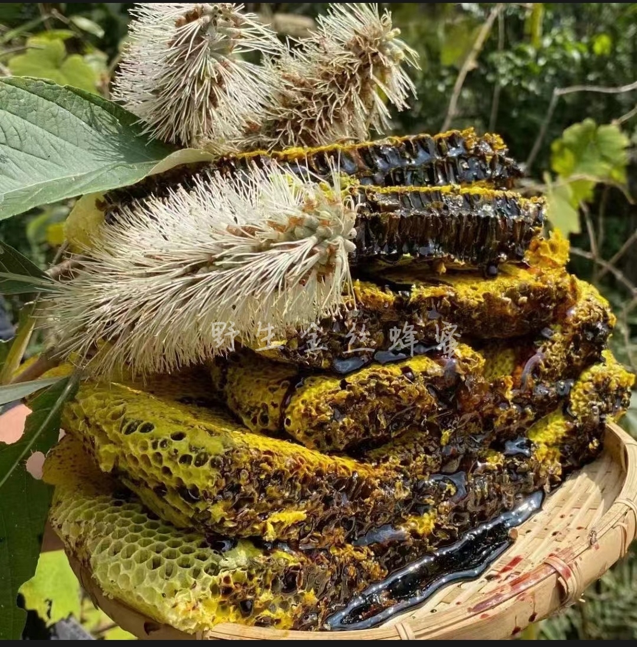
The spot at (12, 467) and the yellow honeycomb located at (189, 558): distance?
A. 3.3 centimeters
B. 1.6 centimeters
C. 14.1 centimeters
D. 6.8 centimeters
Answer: D
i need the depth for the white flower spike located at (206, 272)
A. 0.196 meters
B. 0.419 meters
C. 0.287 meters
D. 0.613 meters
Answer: C
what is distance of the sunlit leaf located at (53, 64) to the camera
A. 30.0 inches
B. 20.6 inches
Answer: B
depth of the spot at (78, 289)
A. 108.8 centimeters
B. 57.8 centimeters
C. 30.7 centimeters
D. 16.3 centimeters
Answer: C
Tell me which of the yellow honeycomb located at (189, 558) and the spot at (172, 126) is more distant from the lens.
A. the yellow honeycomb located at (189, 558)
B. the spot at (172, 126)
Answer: B
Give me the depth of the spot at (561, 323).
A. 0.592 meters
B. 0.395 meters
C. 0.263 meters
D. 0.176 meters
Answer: B
